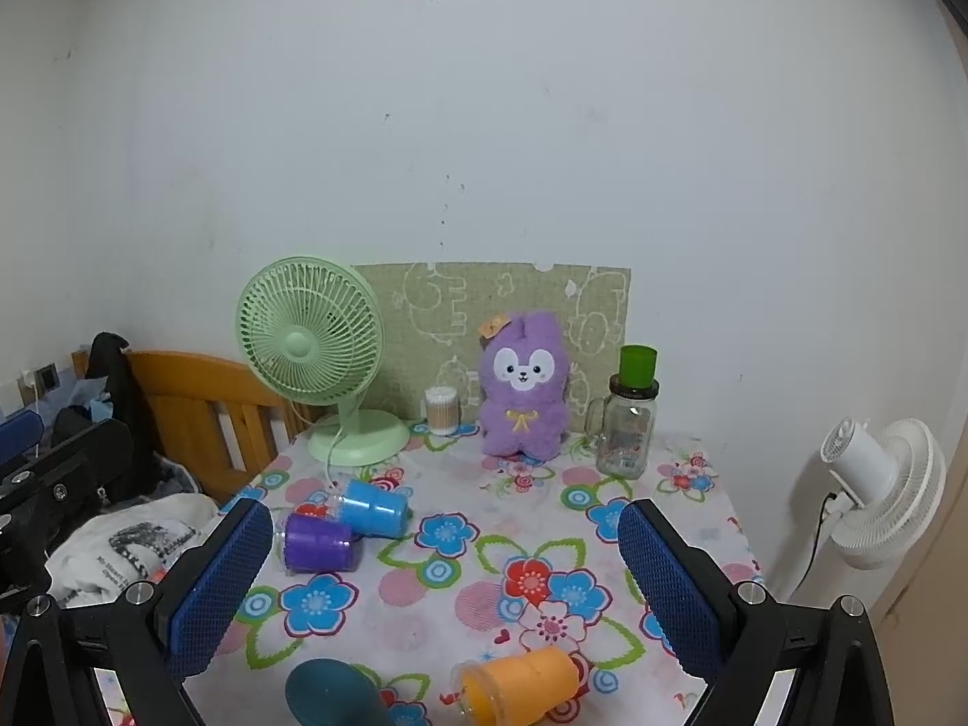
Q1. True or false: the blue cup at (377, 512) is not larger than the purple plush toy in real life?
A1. true

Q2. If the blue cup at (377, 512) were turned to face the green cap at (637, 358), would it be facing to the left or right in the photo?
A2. right

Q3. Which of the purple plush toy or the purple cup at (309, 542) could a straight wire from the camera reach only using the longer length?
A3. the purple plush toy

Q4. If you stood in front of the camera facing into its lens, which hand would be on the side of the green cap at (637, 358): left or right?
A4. left

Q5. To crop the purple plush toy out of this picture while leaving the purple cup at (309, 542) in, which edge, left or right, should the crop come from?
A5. right

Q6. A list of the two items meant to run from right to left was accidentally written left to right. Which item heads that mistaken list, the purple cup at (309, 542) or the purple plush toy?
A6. the purple cup

